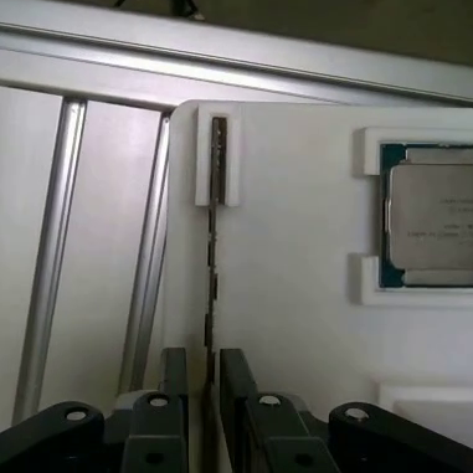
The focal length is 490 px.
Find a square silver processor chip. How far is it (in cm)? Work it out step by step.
Location: (446, 209)
Opposite edges: (446, 165), (446, 268)
Apparent size = 268 - 165 = 103 px
Actual size: about 3.7 cm
Depth = focal length * actual size / apparent size = 490 * 3.7 / 103 = 17.6 cm
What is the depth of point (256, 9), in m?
1.039
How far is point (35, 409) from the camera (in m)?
0.190
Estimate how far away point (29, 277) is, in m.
0.191
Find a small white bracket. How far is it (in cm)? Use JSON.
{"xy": [209, 109], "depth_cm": 16.4}
